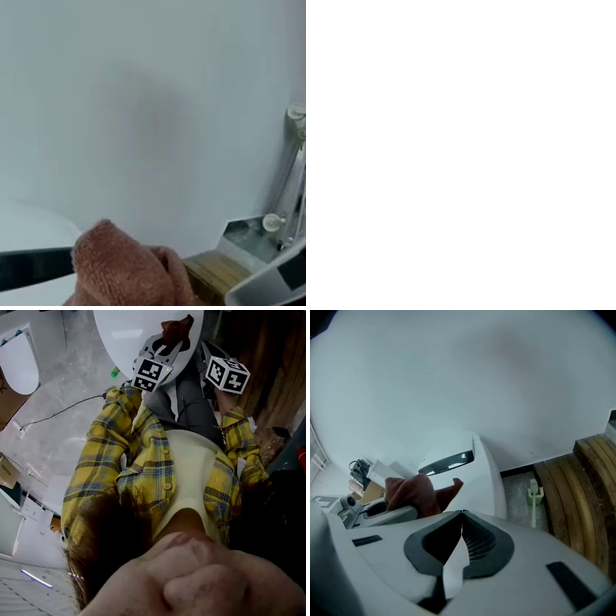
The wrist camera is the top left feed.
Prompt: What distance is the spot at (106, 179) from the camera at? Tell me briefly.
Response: Maybe 50.5 centimeters.

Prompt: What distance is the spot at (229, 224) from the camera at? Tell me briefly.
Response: Maybe 105.8 centimeters.

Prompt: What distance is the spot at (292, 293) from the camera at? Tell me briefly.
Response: Maybe 8.4 centimeters.

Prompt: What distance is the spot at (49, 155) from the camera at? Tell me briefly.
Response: Maybe 40.4 centimeters.

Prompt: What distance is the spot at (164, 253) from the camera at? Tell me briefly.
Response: Maybe 9.8 centimeters.

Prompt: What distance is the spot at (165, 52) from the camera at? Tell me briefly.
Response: Maybe 54.9 centimeters.

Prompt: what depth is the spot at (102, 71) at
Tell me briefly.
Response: About 45.0 centimeters from the camera.

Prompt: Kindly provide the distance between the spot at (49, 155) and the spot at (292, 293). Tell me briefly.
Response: The distance is about 45.6 centimeters.

